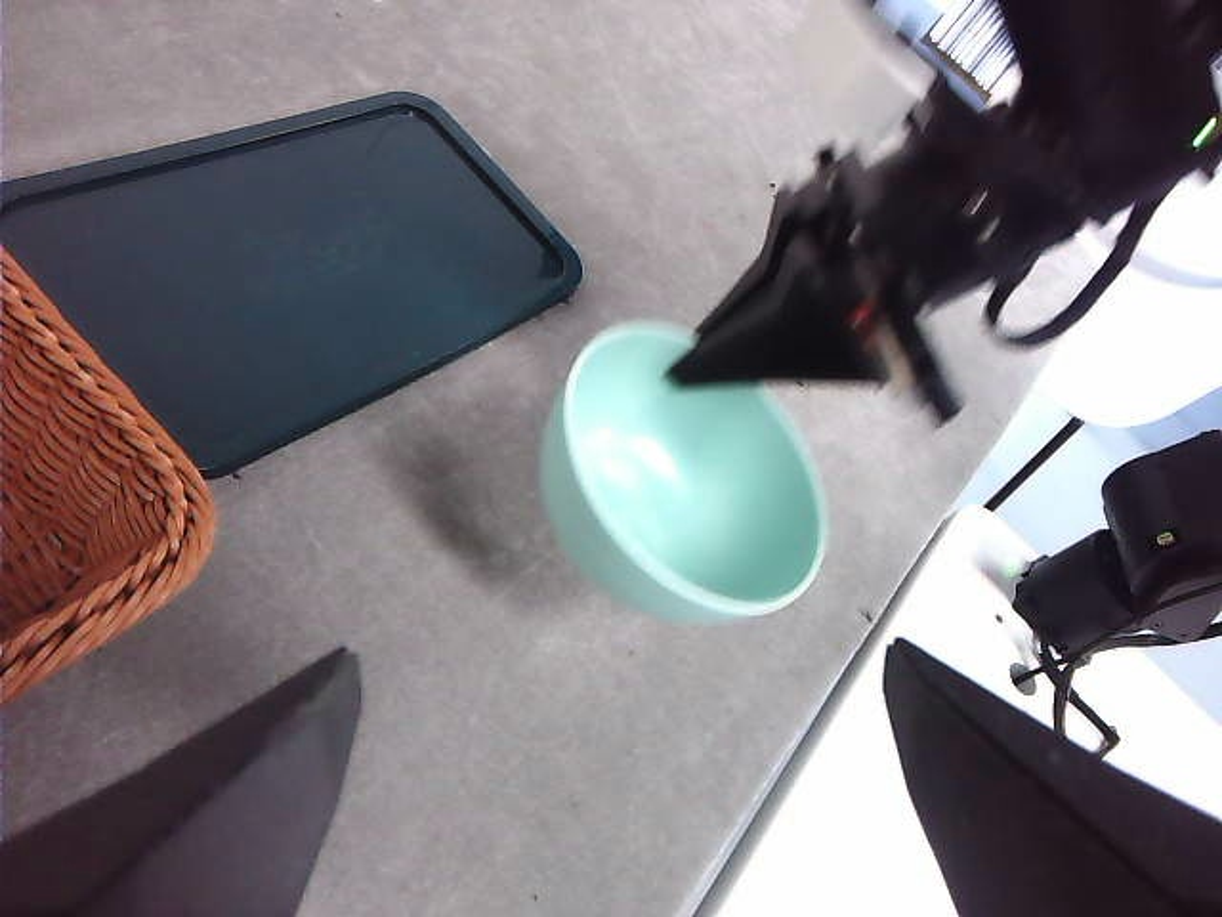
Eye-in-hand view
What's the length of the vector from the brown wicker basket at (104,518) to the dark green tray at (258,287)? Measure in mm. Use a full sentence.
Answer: The direct distance between the brown wicker basket at (104,518) and the dark green tray at (258,287) works out to 153 millimetres.
